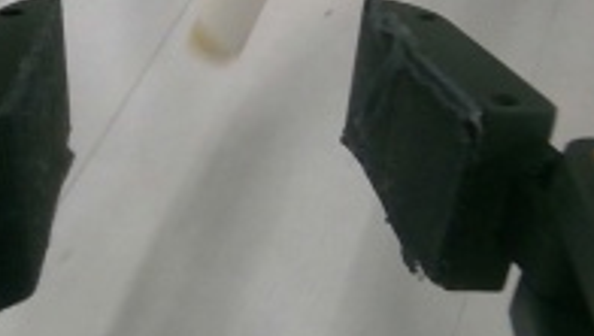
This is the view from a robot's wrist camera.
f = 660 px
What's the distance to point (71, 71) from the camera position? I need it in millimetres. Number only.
164

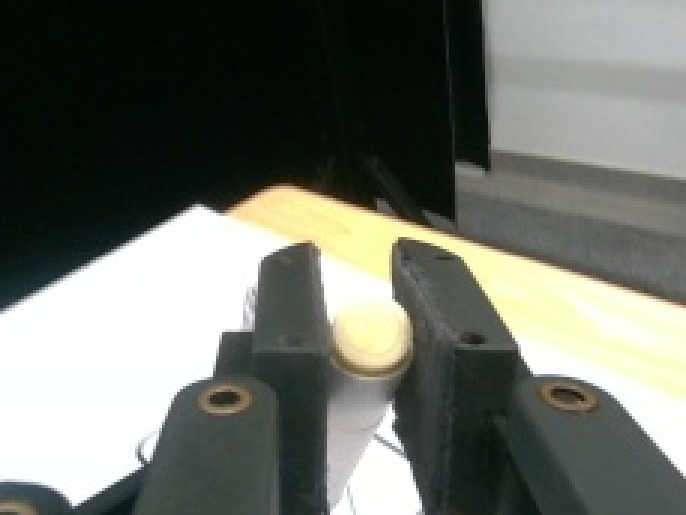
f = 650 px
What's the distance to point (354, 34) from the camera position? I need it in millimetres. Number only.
1394

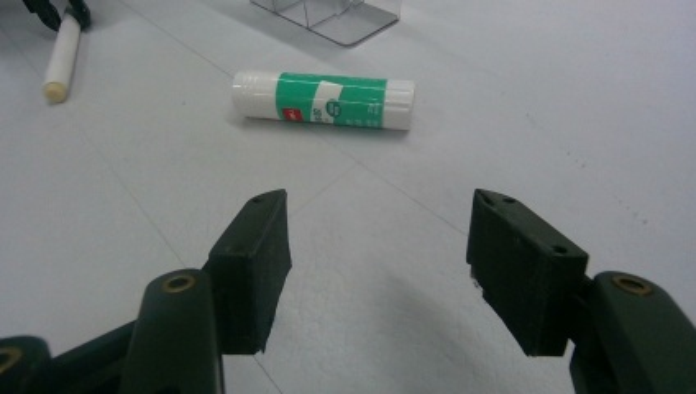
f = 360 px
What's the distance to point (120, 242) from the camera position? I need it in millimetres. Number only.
161

